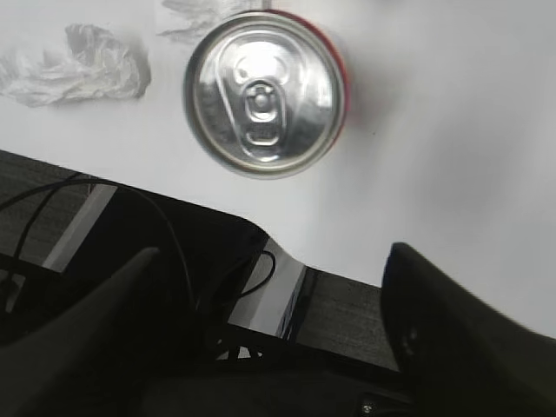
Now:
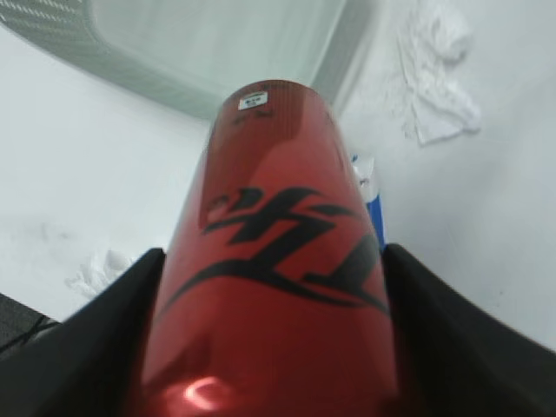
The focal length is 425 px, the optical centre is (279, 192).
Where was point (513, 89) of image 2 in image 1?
out of view
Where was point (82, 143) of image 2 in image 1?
out of view
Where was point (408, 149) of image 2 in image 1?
out of view
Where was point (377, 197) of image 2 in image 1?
out of view
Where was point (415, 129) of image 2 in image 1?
out of view
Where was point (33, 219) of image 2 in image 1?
out of view
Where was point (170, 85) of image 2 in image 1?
out of view
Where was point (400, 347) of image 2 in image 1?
on the gripper
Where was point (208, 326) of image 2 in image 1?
moved
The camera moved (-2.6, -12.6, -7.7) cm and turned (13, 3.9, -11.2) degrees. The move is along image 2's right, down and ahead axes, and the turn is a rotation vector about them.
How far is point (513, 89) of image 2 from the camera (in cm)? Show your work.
In image 1: out of view, so can't triangulate
Depth: about 31.0 cm
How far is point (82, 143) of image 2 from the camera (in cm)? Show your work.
In image 1: out of view, so can't triangulate
Depth: about 36.1 cm
